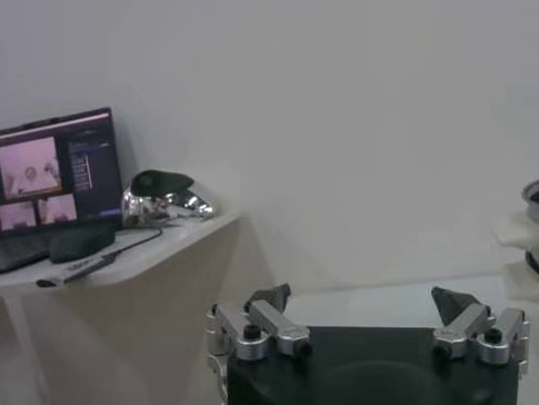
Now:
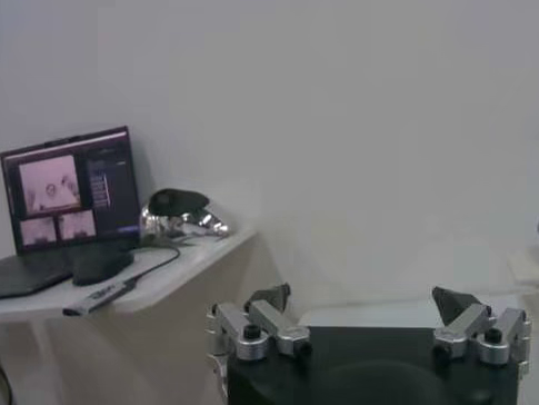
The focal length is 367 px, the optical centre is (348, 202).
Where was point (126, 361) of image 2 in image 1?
[109, 350]
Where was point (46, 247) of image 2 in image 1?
[25, 232]
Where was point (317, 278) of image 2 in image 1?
[304, 262]
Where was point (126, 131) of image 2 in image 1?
[108, 113]
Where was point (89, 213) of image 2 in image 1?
[70, 196]
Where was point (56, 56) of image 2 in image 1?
[35, 35]
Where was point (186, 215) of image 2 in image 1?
[169, 195]
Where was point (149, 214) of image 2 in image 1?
[132, 196]
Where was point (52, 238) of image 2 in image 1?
[32, 223]
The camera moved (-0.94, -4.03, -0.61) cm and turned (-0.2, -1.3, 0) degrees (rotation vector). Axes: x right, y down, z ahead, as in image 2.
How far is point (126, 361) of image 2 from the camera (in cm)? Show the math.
In image 1: (109, 350)
Lens distortion: small
Corrected for the turn = (109, 350) rotated by (0.2, 1.3, 0) degrees = (121, 346)
Parallax in y = 346 − 361 = -15 px
Pixels from centre = 346 − 202 = 144 px
Depth = (focal length × move down − pixels from centre × move ahead) ÷ parallax = (367 × (-4.03) − 144 × (-0.61)) ÷ (-15) = (-1479.01 − (-87.84)) ÷ (-15) = -1391.17 ÷ (-15) = 92.7 cm
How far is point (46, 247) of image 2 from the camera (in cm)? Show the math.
In image 1: (25, 232)
Lens distortion: small
Corrected for the turn = (25, 232) rotated by (0.2, 1.3, 0) degrees = (40, 230)
Parallax in y = 230 − 247 = -17 px
Pixels from centre = 230 − 202 = 28 px
Depth = (focal length × move down − pixels from centre × move ahead) ÷ parallax = (367 × (-4.03) − 28 × (-0.61)) ÷ (-17) = (-1479.01 − (-17.08)) ÷ (-17) = -1461.93 ÷ (-17) = 86.0 cm
